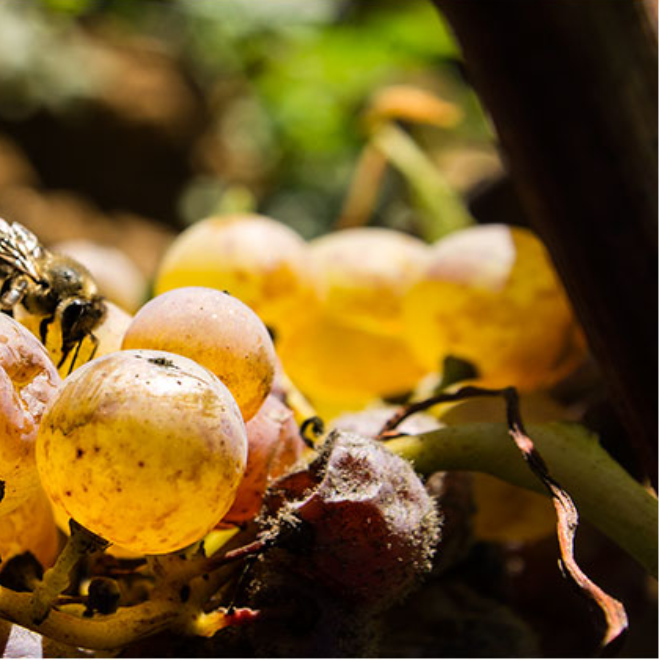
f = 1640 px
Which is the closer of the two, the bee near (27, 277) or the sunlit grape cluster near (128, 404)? sunlit grape cluster
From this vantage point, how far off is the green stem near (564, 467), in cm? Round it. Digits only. 13
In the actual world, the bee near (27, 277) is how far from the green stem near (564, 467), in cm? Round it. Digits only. 5
